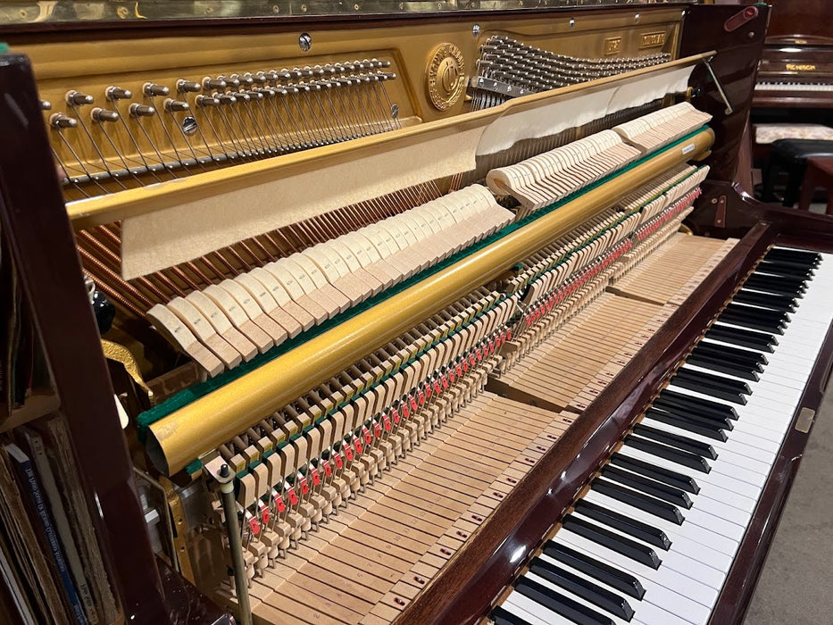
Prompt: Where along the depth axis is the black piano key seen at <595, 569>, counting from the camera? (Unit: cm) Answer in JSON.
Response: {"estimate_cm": 75}

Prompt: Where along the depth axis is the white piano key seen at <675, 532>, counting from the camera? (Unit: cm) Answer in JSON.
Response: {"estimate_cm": 80}

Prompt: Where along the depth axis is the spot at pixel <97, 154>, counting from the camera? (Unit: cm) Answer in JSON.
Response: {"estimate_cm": 62}

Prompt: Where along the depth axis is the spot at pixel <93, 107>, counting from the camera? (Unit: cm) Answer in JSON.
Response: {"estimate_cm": 60}

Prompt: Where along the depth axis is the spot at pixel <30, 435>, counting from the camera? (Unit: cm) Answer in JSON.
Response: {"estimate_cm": 55}

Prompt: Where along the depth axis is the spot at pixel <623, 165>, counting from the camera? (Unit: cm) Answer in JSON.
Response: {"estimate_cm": 106}

